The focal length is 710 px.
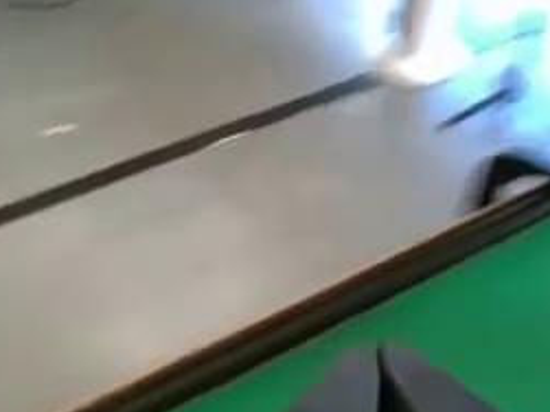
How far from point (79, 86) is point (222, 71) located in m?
0.479

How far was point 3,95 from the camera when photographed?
2393 millimetres

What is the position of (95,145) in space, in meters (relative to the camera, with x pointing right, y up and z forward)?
(-0.540, 0.179, 2.173)

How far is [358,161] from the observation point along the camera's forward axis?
210.3 cm

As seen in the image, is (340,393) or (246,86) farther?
(246,86)

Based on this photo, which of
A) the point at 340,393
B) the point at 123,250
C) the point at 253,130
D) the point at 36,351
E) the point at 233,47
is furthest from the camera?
the point at 233,47

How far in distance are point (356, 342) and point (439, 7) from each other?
201.3 centimetres

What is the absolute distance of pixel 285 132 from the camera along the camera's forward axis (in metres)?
2.213

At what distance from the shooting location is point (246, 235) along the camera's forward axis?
73.23 inches

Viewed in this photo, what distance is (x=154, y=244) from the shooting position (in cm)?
184.3

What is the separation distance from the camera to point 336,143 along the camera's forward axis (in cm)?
216.1

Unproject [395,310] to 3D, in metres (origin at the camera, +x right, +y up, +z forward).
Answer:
(0.087, -0.075, 0.505)

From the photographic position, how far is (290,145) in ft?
7.094

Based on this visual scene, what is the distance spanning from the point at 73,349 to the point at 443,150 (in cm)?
121.1

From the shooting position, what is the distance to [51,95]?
94.07 inches

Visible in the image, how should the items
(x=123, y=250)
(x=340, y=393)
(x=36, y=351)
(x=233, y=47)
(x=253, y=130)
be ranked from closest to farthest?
1. (x=340, y=393)
2. (x=36, y=351)
3. (x=123, y=250)
4. (x=253, y=130)
5. (x=233, y=47)

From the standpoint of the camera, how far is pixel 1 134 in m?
2.221

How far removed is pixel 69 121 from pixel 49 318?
0.812 metres

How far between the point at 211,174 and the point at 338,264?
50.0 cm

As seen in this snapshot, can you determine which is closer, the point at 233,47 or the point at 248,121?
the point at 248,121

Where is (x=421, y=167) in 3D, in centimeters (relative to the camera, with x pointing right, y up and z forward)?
(42.9, 11.0, 207.5)

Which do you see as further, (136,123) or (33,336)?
(136,123)

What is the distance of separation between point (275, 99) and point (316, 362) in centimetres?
193.3
